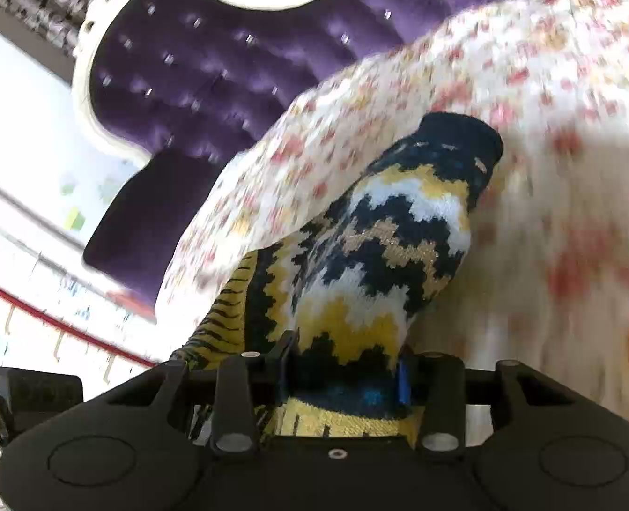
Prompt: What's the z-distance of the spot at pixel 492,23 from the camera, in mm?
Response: About 280 mm.

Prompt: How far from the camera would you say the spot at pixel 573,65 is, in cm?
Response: The camera is 17.4 cm from the spot at pixel 573,65.

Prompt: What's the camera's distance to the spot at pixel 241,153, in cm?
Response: Roughly 69.8 cm from the viewpoint.

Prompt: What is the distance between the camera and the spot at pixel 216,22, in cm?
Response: Depth: 53.2 cm.

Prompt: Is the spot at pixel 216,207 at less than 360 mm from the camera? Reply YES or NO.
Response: NO

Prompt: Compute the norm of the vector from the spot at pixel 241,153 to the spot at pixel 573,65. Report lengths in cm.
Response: Estimated: 62.9 cm.

